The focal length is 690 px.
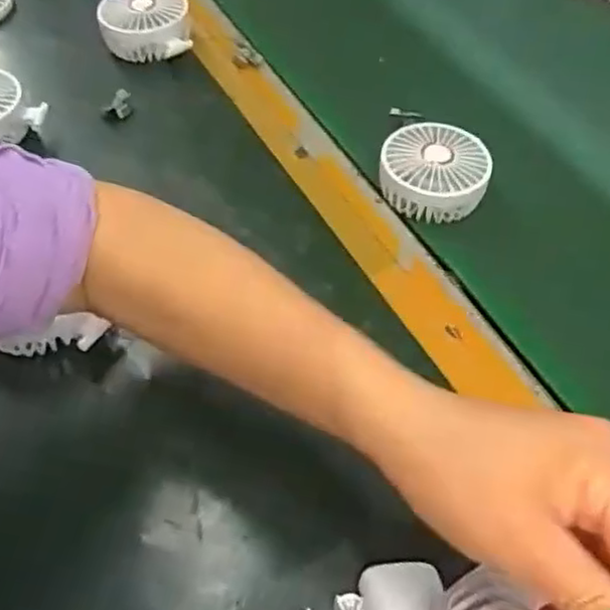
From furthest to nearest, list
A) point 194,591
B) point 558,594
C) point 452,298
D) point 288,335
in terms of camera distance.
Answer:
point 452,298 > point 194,591 > point 288,335 > point 558,594

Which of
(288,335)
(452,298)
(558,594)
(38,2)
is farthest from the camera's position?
(38,2)

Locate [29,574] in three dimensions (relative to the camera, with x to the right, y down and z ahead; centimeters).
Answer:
(-15.1, 14.7, 39.3)

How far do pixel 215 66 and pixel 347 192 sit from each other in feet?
0.656

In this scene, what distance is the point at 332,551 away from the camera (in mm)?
403

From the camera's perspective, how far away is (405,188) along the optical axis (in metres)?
0.537

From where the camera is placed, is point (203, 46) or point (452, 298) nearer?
point (452, 298)

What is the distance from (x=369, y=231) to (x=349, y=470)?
0.651 feet

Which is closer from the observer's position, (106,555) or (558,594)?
(558,594)

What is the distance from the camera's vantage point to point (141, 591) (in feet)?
1.292

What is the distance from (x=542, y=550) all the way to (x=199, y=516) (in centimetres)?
23.0

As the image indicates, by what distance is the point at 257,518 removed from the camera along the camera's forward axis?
42.1 centimetres

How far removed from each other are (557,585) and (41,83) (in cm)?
60.0

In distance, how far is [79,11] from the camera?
72.5 centimetres

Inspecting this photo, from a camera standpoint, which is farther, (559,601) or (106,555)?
(106,555)

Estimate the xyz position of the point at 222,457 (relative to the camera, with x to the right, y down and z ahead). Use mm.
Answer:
(-52, 95, 444)

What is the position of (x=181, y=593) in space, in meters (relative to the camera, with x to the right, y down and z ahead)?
(-0.068, 0.158, 0.394)

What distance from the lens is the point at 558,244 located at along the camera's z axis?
605mm

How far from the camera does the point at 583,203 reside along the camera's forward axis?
61.9 centimetres

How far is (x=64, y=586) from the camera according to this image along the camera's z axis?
391mm

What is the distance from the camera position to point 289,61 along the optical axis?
79.8cm

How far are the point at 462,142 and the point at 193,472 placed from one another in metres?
0.330

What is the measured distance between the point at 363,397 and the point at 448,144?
1.099ft
